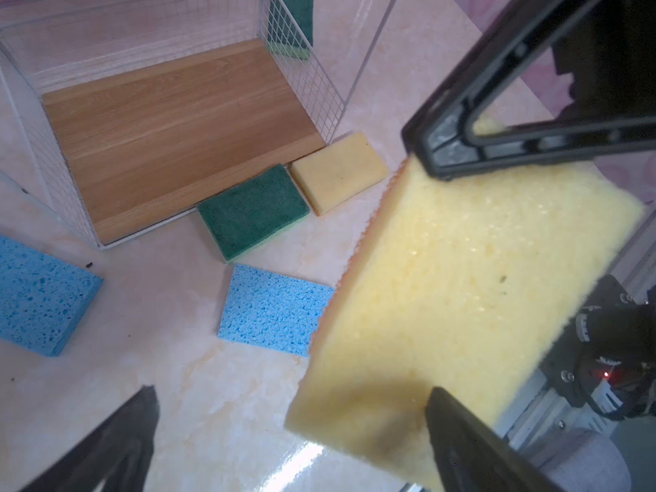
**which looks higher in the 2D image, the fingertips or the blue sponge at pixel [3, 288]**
the blue sponge at pixel [3, 288]

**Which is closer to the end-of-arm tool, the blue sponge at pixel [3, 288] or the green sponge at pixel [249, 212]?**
green sponge

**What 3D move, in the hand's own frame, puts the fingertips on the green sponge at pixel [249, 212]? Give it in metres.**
0.048 left, then 0.023 down, then 0.234 forward

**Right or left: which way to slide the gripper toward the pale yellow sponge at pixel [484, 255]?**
right

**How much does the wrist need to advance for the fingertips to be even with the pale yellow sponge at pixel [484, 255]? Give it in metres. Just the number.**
0.016

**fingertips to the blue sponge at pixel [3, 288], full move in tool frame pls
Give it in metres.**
0.262 left, then 0.058 down, then 0.145 forward

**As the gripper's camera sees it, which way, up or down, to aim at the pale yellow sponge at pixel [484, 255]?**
up

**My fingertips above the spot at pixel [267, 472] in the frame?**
yes

